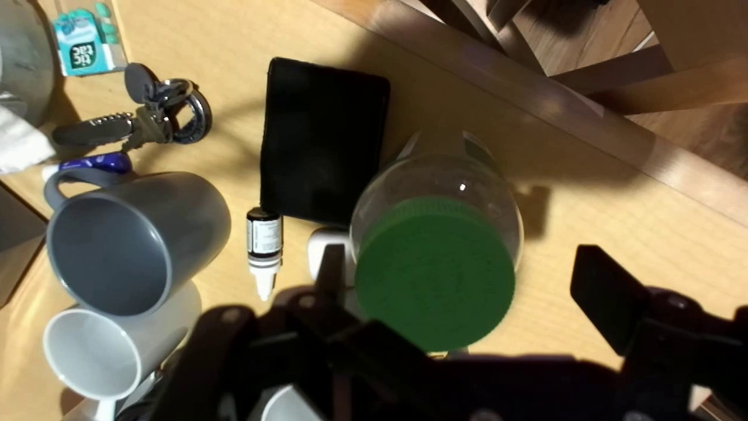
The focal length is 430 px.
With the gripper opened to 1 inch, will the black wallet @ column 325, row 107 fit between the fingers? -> Nope.
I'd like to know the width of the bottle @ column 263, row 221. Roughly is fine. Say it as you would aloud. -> One inch.
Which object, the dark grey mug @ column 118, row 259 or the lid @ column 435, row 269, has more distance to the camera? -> The dark grey mug.
